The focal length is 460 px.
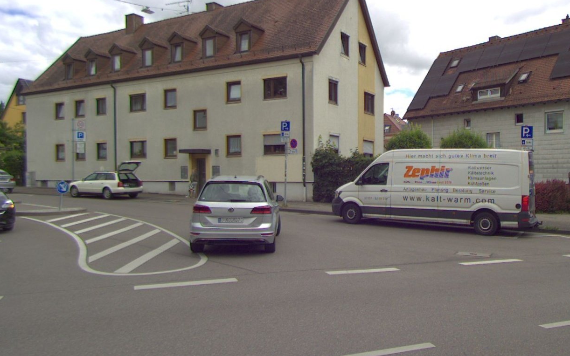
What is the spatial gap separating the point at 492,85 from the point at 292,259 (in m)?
26.0

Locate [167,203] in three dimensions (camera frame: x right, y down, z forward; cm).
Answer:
(-498, 108, 2089)

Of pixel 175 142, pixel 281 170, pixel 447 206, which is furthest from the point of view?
pixel 175 142

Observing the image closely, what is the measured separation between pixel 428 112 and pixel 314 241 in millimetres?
25290

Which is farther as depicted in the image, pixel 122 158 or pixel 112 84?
pixel 112 84

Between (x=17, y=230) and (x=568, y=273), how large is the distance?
42.2 ft

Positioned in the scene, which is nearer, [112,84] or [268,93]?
[268,93]

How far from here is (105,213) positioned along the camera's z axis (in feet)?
55.2

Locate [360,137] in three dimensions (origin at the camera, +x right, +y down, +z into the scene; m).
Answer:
(4.55, -2.33, 27.09)

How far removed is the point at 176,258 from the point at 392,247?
462 centimetres

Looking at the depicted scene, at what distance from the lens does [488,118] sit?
2932 centimetres

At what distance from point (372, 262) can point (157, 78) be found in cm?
2300

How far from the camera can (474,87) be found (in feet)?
100

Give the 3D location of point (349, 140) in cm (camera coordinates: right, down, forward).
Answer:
(369, -208, 2582)

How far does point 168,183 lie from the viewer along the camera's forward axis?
2844cm

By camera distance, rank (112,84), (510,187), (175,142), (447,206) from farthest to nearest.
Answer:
(112,84)
(175,142)
(447,206)
(510,187)

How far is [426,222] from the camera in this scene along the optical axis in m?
14.6

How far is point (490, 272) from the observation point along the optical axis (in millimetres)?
7424

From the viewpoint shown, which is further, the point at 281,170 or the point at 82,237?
the point at 281,170

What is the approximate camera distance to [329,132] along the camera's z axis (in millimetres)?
23903

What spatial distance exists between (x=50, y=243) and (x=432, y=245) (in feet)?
27.6

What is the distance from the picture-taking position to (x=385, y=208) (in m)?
14.7

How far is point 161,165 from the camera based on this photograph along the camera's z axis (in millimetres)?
28444
